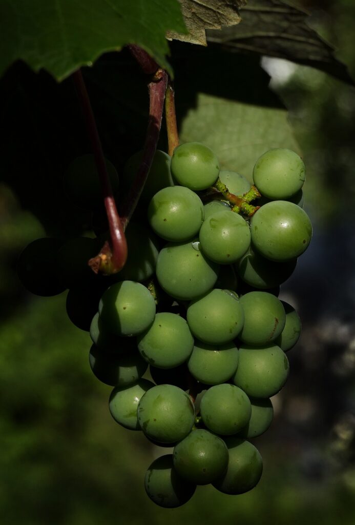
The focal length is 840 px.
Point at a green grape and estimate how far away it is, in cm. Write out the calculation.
Pixel: (185, 270)
Opposite edges: (159, 254), (212, 287)
Size in the image = √((212 - 159)² + (287 - 254)²) = 62 px
True size ≈ 1.6 cm
Depth = focal length · true size / size in the image = 840 · 1.6 / 62 = 21.7 cm
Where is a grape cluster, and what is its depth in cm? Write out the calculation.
Pixel: (191, 310)
Opposite edges: (183, 502), (196, 143)
Size in the image = √((196 - 183)² + (502 - 143)²) = 359 px
True size ≈ 9.4 cm
Depth = focal length · true size / size in the image = 840 · 9.4 / 359 = 22.0 cm
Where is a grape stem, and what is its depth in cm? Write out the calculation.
Pixel: (115, 225)
Opposite edges: (79, 69), (115, 272)
Size in the image = √((115 - 79)² + (272 - 69)²) = 206 px
True size ≈ 4.5 cm
Depth = focal length · true size / size in the image = 840 · 4.5 / 206 = 18.3 cm
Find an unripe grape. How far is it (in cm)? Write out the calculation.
Pixel: (280, 230)
Opposite edges: (250, 220), (310, 240)
Size in the image = √((310 - 250)² + (240 - 220)²) = 63 px
True size ≈ 1.6 cm
Depth = focal length · true size / size in the image = 840 · 1.6 / 63 = 21.3 cm
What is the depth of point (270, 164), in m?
0.220
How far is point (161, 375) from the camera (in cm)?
23.0
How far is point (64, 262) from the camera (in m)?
0.218
